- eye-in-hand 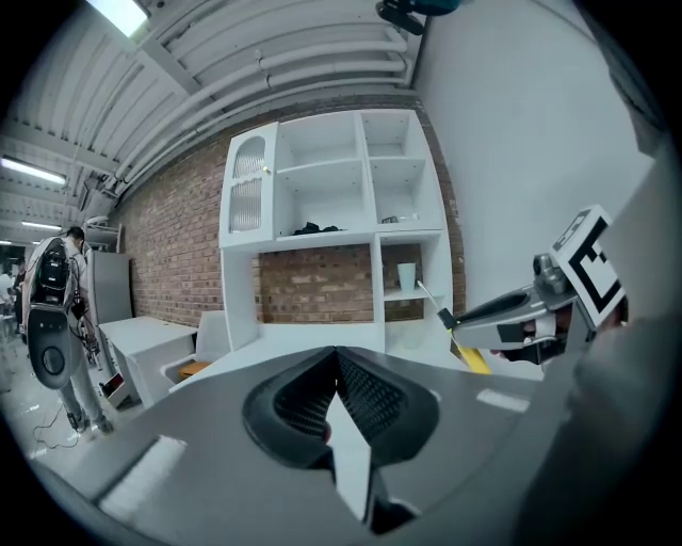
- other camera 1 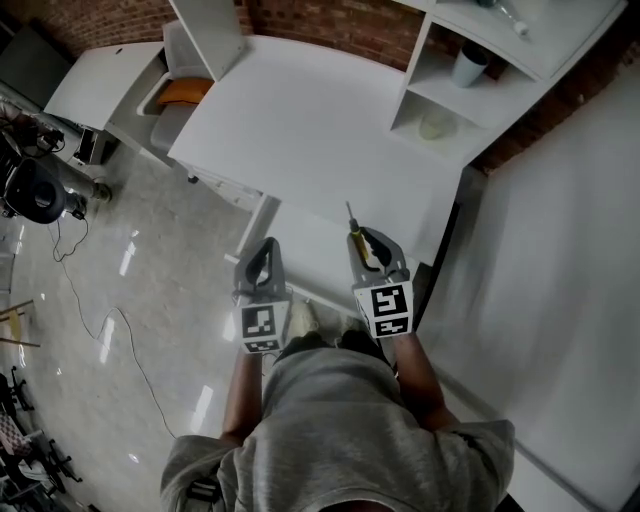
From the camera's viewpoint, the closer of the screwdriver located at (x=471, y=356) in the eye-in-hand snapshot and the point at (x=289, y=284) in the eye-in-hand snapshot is the screwdriver located at (x=471, y=356) in the eye-in-hand snapshot.
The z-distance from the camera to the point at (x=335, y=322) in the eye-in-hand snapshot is 933 mm.
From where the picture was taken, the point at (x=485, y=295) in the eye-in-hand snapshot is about 689 mm away.
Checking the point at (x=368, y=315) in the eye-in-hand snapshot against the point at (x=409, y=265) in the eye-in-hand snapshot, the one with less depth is the point at (x=409, y=265) in the eye-in-hand snapshot.
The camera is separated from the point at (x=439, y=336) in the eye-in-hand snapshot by 619 mm.
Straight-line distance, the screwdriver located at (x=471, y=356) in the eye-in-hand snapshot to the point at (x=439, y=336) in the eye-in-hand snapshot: 594 mm.
